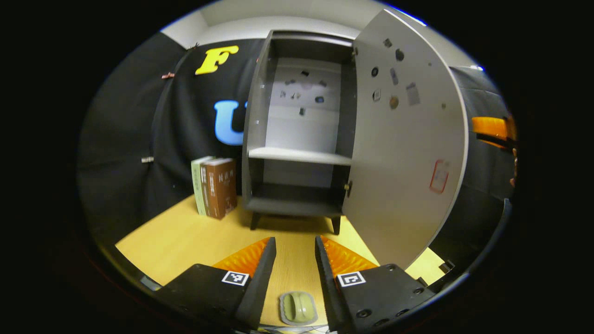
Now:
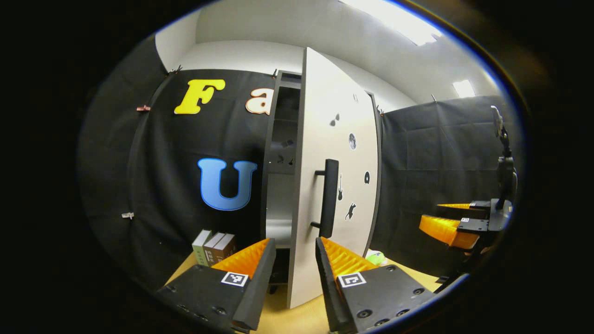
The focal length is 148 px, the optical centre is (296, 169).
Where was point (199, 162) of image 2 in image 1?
[216, 105]
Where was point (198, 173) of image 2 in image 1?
[214, 113]
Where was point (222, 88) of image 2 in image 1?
[235, 51]
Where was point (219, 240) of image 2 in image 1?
[217, 160]
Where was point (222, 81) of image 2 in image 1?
[235, 47]
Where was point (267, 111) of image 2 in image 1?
hidden
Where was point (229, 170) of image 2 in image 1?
[241, 108]
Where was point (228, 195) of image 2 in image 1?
[238, 130]
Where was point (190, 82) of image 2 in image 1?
[208, 52]
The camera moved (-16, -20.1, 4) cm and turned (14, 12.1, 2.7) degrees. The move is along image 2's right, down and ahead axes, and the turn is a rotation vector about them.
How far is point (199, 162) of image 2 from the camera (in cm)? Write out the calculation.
Match in image 1: (216, 105)
Lens distortion: too large to triangulate
Estimated depth ≈ 67.9 cm
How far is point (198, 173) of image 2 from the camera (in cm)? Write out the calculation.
Match in image 1: (214, 113)
Lens distortion: too large to triangulate
Estimated depth ≈ 67.5 cm
